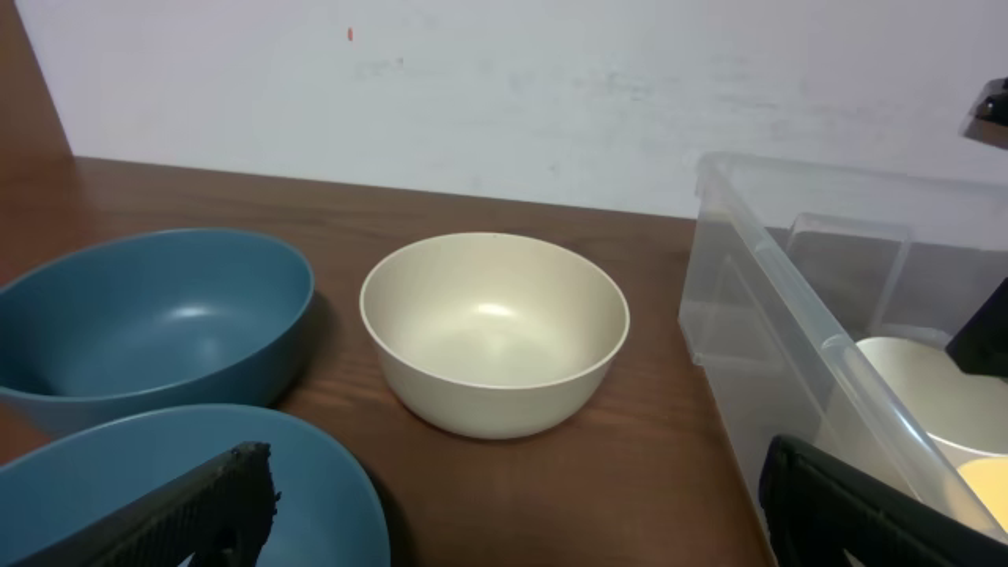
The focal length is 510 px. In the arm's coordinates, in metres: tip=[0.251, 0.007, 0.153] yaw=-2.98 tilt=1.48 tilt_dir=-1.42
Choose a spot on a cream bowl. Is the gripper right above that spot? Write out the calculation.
Cream bowl: at (495, 314)
Going straight down, the gripper lands: below the picture
Gap right in the picture ≈ 0.007 m
Gap up in the picture ≈ 0.257 m
Picture right, in the arm's axes = (cos(yaw), sin(yaw)) = (cos(-2.98), sin(-2.98)) = (-0.987, -0.161)
Picture up, in the arm's axes = (-sin(yaw), cos(yaw)) = (0.161, -0.987)
Move = gap right · picture right + gap up · picture up = 0.007 · (-0.987, -0.161) + 0.257 · (0.161, -0.987) = (0.034, -0.255) m
Goal = tip + move = (0.251, 0.007) + (0.034, -0.255) = (0.285, -0.248) m
Distance to move = √(0.034² + (-0.255)²) = 0.257 m
Lined up (within 0.02 m)? 0.257 ≥ 0.02, so no
